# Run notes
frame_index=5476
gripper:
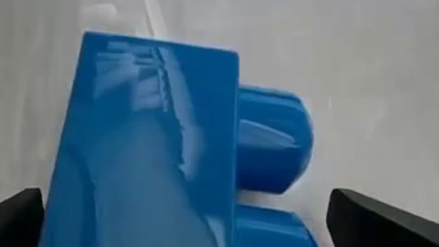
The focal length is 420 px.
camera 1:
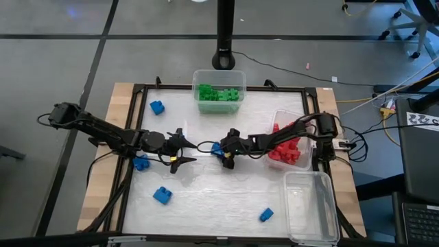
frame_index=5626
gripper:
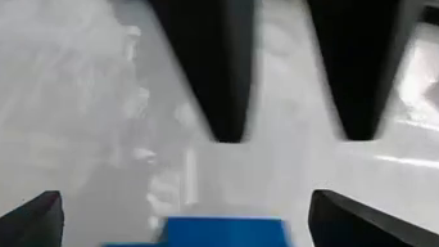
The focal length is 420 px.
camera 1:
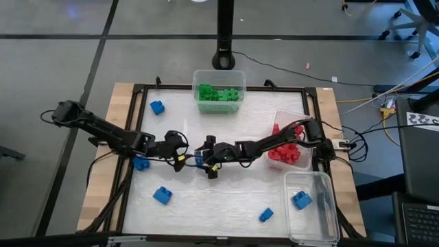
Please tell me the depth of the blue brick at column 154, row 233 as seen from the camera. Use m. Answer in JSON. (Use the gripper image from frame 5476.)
{"estimate_m": 0.079}
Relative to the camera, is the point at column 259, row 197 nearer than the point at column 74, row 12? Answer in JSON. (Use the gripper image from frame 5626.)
{"estimate": true}
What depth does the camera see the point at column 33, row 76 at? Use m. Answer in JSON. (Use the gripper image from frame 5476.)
{"estimate_m": 0.126}
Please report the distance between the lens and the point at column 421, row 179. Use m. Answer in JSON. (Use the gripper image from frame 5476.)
{"estimate_m": 0.140}
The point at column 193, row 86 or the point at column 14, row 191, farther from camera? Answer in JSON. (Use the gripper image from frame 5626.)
{"estimate": "point at column 14, row 191"}
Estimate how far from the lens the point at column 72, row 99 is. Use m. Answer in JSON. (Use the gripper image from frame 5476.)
{"estimate_m": 0.089}
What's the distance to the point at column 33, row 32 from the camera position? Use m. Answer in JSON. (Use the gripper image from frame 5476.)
{"estimate_m": 0.133}
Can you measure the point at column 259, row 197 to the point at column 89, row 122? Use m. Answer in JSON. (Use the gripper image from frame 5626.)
{"estimate_m": 0.096}
